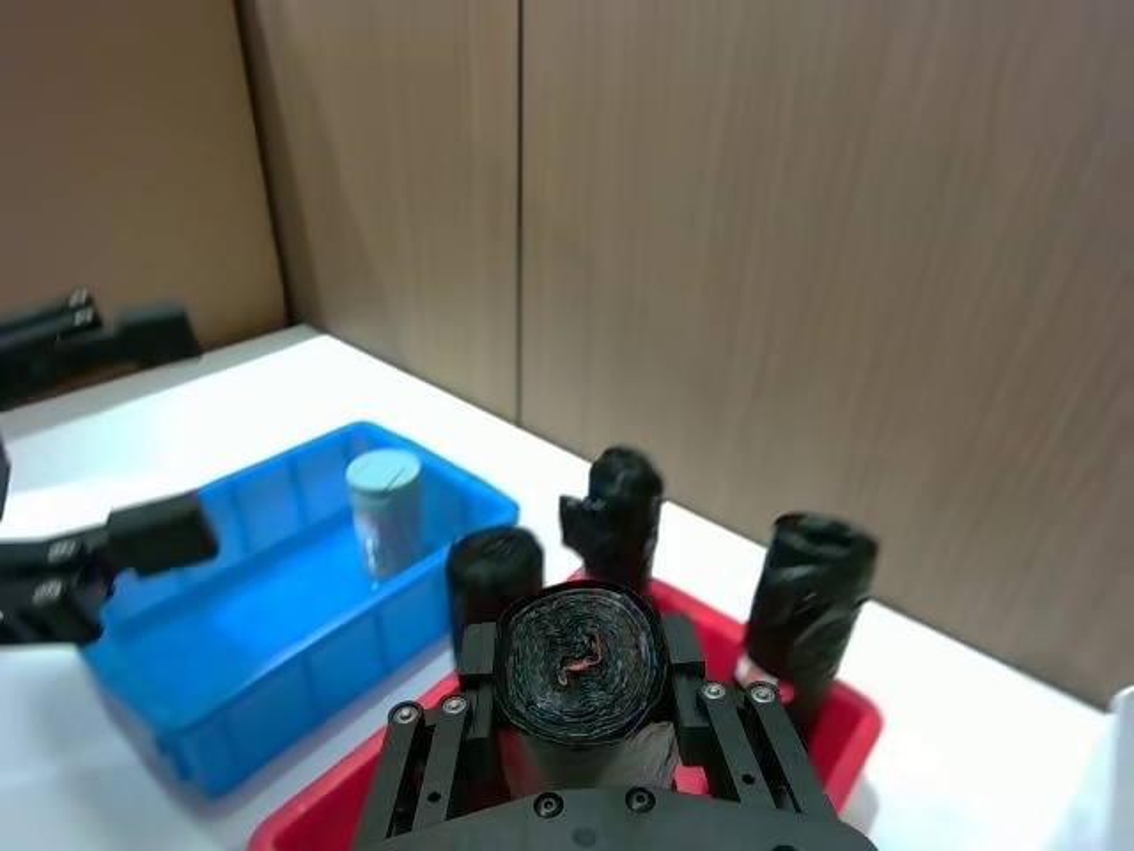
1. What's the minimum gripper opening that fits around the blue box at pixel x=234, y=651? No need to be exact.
24 cm
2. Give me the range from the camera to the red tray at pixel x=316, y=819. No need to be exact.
29 cm
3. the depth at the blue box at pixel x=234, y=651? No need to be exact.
44 cm
